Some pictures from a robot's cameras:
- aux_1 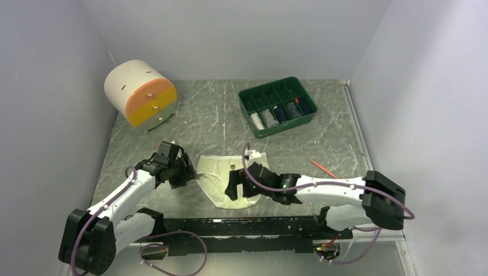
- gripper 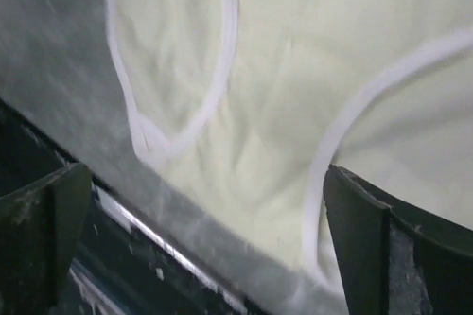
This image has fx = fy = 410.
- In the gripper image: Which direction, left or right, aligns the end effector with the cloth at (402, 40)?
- Right
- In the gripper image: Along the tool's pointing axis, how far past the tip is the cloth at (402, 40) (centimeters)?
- Approx. 5.7 centimeters
